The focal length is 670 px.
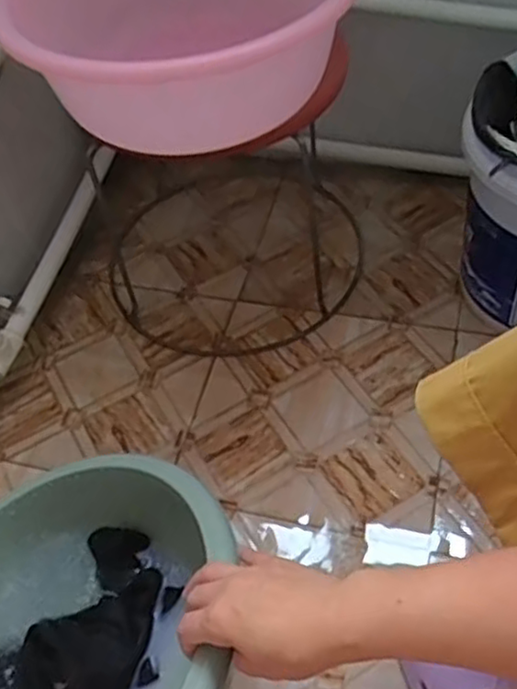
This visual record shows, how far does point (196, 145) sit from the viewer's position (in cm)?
63.9

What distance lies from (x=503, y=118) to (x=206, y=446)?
0.516 metres

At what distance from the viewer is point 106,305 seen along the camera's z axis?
3.075ft

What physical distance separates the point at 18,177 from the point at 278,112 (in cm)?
43.3

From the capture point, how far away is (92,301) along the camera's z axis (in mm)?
944

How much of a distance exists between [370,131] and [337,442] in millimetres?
451

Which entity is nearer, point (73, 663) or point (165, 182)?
point (73, 663)

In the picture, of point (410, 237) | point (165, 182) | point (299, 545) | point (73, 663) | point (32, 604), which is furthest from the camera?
point (165, 182)

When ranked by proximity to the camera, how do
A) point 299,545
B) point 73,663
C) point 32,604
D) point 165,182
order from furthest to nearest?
point 165,182, point 299,545, point 32,604, point 73,663

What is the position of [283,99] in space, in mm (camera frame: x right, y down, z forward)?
(24, -230, 641)

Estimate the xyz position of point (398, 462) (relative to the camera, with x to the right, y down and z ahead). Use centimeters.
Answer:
(16.1, 13.5, 76.0)

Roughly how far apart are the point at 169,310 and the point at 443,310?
1.200 ft

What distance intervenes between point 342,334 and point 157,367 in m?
0.242

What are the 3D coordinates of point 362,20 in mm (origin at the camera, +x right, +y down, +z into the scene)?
(125, -388, 818)

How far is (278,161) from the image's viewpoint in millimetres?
1075

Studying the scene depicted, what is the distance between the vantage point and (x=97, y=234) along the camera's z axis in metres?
1.041

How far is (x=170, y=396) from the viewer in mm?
840

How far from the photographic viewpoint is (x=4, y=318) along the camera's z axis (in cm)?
85.9

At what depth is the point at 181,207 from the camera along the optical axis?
1.049 m

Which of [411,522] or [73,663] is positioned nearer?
[73,663]

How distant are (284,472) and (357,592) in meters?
0.378

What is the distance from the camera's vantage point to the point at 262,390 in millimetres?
829

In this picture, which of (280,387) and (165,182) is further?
(165,182)
